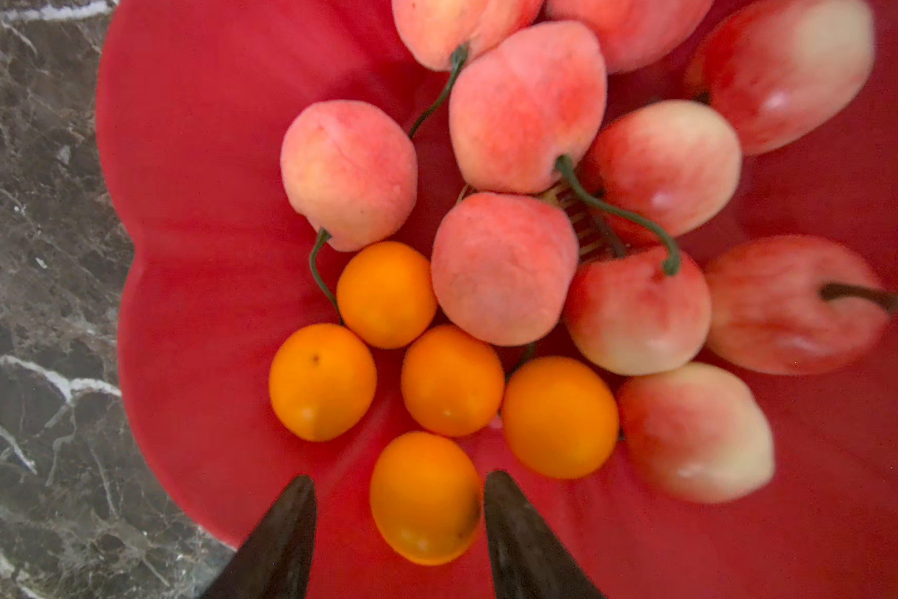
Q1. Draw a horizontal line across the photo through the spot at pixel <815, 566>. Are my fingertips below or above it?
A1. Above

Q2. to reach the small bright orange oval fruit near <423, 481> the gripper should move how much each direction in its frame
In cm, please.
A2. 0.6 centimeters to the right, 0.3 centimeters up, 0.1 centimeters forward

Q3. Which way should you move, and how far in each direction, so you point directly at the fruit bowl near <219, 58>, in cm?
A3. 5.5 centimeters to the left, 10.0 centimeters up

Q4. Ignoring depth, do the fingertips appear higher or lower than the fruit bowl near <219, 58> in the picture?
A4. Lower

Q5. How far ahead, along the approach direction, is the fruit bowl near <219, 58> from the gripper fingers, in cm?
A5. Approx. 5.9 centimeters

